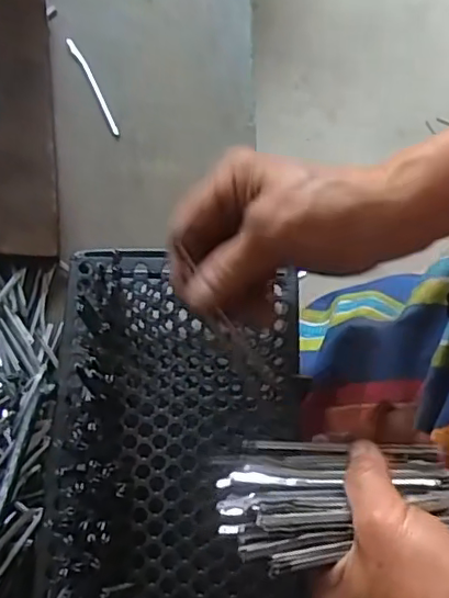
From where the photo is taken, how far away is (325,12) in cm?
119.1

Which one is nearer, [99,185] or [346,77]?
[99,185]

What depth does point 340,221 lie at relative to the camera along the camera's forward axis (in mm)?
298

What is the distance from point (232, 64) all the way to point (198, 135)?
7.5 centimetres

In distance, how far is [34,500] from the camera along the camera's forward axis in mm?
407

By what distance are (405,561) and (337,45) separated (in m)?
1.084

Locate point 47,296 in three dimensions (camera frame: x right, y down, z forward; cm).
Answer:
(-13.6, -0.2, 48.0)

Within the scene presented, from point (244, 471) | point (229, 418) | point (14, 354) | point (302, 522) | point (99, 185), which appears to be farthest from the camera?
point (99, 185)

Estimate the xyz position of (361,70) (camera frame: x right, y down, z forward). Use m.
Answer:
(0.252, -0.420, 1.161)

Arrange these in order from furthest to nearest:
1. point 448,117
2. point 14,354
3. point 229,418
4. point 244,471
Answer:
point 448,117 → point 14,354 → point 229,418 → point 244,471

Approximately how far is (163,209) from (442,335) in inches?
9.20

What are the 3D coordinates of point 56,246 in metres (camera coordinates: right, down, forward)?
(-0.129, -0.040, 0.479)

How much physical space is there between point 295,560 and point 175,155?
33.8 centimetres

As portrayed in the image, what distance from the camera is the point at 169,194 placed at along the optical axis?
50.8 centimetres

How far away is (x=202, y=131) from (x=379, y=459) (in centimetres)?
31.9

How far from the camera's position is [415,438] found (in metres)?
0.329

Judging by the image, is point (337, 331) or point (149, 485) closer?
point (149, 485)

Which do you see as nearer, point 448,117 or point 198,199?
point 198,199

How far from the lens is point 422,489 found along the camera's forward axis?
1.048ft

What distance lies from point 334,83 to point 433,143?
2.963ft

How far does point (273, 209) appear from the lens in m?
0.300

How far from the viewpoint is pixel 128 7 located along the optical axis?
570 mm

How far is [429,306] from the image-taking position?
0.435 metres
